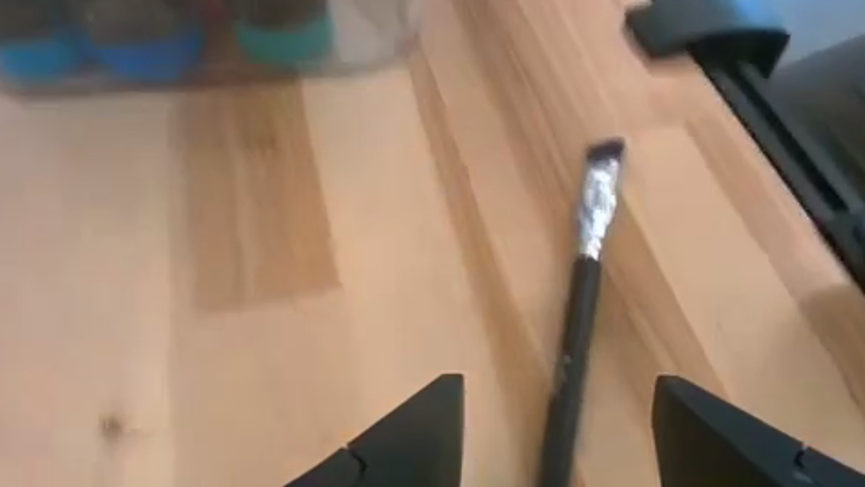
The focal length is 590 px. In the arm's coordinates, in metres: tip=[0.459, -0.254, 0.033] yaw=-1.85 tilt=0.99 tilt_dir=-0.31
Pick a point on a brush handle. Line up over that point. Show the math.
Brush handle: pixel (562, 420)
Spot straight below the gripper: (542, 463)
Gap right in the picture: about 0.005 m
Gap up in the picture: about 0.010 m
Picture right, in the arm's axes = (cos(yaw), sin(yaw)) = (cos(-1.85), sin(-1.85)) = (-0.276, -0.961)
Picture up, in the arm's axes = (-sin(yaw), cos(yaw)) = (0.961, -0.276)
Move = gap right * picture right + gap up * picture up = 0.005 * (-0.276, -0.961) + 0.010 * (0.961, -0.276) = (0.008, -0.008) m
Target = tip + move = (0.459, -0.254) + (0.008, -0.008) = (0.467, -0.262) m
Distance to move = sqrt(0.008^2 + (-0.008)^2) = 0.011 m
Lined up before moving (within 0.02 m)? 0.011 < 0.02, so yes
